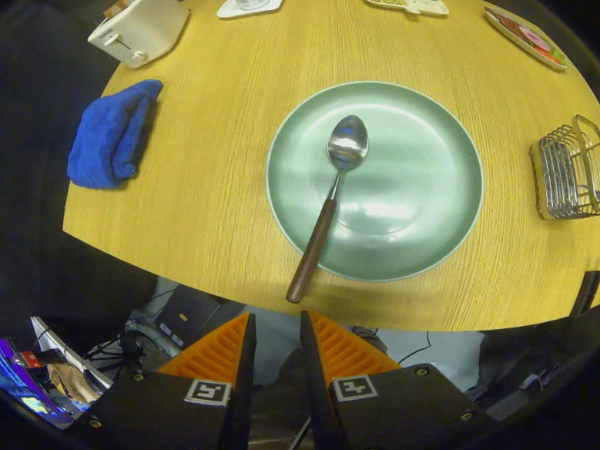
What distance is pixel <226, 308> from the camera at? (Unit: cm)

79.2cm.

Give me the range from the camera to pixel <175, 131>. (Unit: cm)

29.6cm.

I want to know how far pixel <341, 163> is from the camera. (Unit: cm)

23.3cm.

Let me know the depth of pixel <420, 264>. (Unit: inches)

8.0in.

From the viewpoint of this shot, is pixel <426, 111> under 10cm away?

No.

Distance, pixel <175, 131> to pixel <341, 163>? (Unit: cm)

23.5cm.

